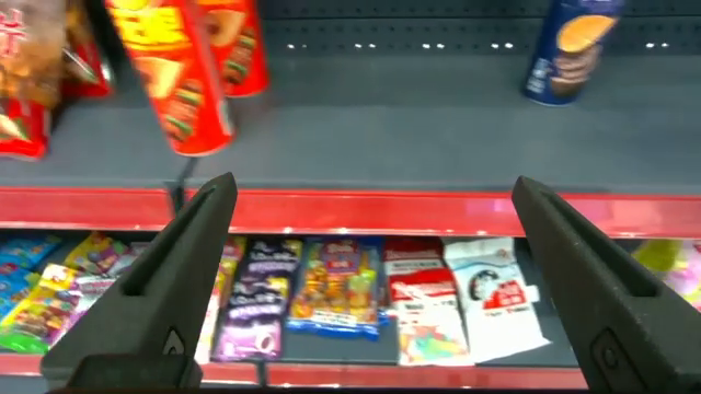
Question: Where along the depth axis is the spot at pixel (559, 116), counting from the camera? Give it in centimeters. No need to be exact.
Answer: about 40 cm

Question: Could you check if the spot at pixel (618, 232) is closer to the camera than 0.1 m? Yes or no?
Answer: no

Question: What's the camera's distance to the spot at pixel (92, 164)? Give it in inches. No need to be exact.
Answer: about 14 in

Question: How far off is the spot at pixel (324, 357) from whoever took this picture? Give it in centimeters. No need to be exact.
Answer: about 62 cm

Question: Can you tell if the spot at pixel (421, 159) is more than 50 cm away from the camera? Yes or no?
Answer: no

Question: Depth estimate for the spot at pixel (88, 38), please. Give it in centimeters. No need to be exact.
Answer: about 45 cm

